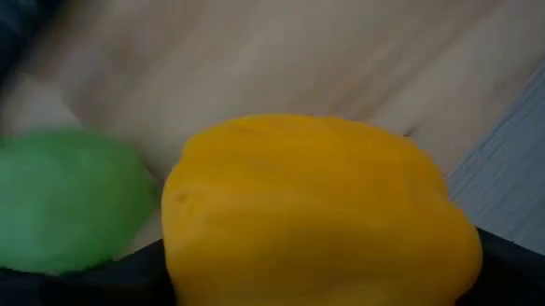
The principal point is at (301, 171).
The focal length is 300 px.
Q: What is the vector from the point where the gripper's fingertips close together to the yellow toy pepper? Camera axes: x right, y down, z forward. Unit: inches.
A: [-0.3, -0.3, -1.8]
